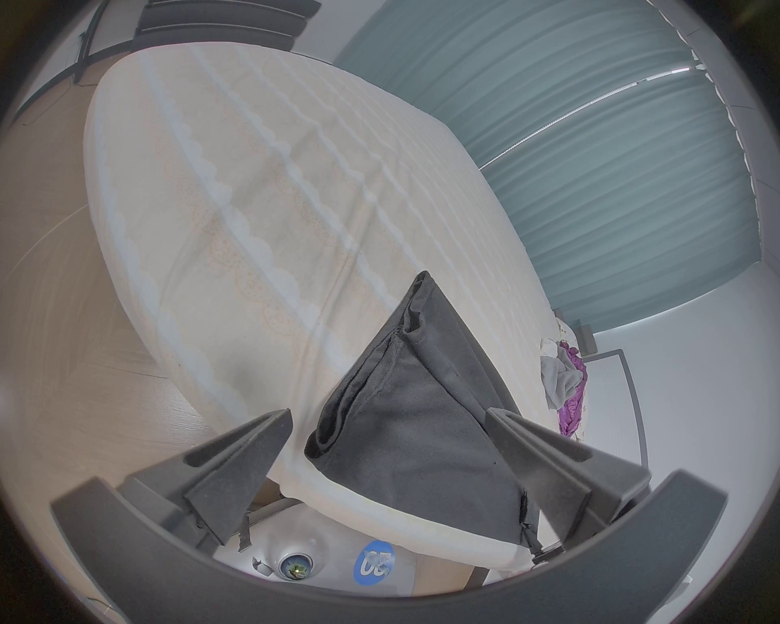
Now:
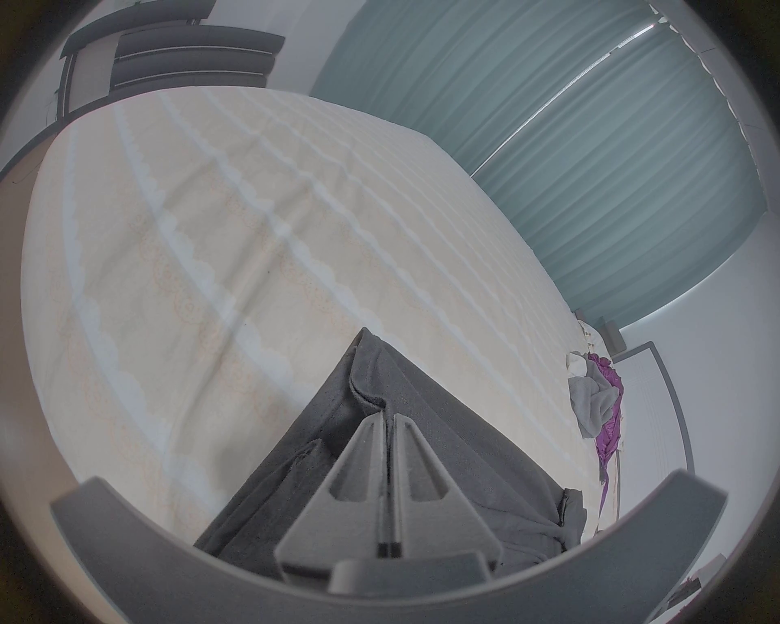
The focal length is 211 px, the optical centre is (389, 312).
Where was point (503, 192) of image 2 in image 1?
[506, 190]
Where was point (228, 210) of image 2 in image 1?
[335, 173]
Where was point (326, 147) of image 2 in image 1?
[382, 133]
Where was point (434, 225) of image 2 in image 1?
[455, 212]
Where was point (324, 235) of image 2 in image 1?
[394, 207]
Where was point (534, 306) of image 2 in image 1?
[520, 292]
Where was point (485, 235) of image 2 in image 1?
[488, 226]
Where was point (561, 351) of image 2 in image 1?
[537, 334]
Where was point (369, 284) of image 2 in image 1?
[420, 246]
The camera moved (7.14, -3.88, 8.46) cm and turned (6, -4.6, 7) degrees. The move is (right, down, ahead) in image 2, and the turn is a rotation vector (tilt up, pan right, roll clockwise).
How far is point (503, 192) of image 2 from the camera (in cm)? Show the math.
In image 1: (506, 190)
Lens distortion: too large to triangulate
Depth by eye ≈ 119.0 cm
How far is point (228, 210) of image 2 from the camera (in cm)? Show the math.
In image 1: (335, 173)
Lens distortion: too large to triangulate
Depth by eye ≈ 13.4 cm
